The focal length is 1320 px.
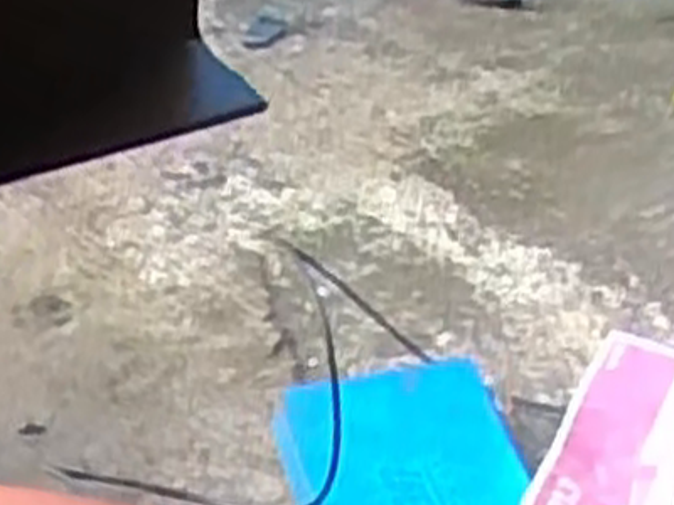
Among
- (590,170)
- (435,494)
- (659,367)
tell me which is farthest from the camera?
(590,170)

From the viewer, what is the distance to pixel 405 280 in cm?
112.9

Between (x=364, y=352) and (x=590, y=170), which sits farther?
(x=590, y=170)

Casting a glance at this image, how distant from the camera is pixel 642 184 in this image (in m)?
1.297

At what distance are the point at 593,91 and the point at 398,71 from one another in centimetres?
22.2

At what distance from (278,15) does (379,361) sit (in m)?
0.706

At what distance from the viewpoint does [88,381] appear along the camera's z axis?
3.267 feet

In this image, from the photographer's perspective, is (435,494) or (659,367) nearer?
(435,494)

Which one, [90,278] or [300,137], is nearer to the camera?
[90,278]

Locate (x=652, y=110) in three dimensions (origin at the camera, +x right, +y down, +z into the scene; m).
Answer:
(0.352, -0.159, 1.466)

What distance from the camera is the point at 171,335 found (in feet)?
3.448

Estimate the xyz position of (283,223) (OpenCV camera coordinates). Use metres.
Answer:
(-0.048, -0.027, 1.197)

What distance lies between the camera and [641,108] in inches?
57.93

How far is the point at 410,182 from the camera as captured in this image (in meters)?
1.301

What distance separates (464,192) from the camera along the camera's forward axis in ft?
4.220

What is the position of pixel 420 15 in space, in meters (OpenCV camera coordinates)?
(0.104, -0.296, 1.637)

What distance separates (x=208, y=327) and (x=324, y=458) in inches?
8.86

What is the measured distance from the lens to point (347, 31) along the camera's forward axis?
5.247 ft

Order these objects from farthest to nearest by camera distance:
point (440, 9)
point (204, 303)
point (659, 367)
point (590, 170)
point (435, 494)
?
1. point (440, 9)
2. point (590, 170)
3. point (204, 303)
4. point (659, 367)
5. point (435, 494)

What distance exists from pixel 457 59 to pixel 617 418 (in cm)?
72.3

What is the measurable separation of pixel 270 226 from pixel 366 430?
34.3 cm

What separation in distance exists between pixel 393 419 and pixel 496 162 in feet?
1.593

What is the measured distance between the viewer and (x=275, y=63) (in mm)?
1472
